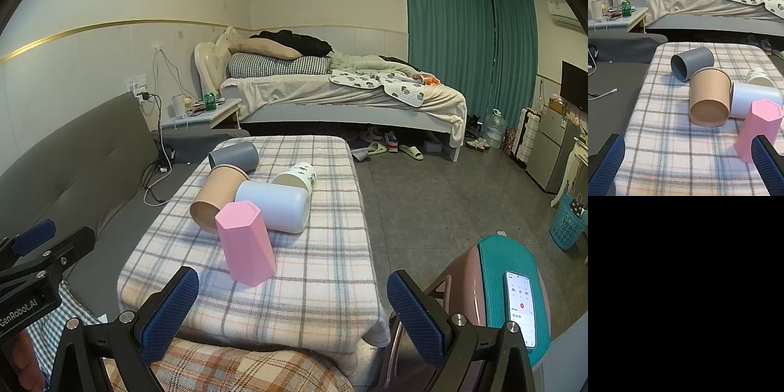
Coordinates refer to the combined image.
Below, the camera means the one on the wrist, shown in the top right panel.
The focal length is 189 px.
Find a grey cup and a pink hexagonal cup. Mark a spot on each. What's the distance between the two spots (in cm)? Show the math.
Grey cup: at (691, 63), depth ≈ 46.4 cm
Pink hexagonal cup: at (757, 129), depth ≈ 25.2 cm
Difference across the image ≈ 15.0 cm
Depth difference = 46.4 - 25.2 = 21.2 cm
Total distance = sqrt(difference across the image^2 + depth difference^2) = sqrt(15.0^2 + 21.2^2) = 26.0 cm
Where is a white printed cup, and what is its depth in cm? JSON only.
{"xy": [759, 76], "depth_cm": 38.5}
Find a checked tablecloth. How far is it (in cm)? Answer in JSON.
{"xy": [682, 159], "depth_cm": 29.8}
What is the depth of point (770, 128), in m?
0.24
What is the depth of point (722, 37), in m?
1.98
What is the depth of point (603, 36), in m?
0.97
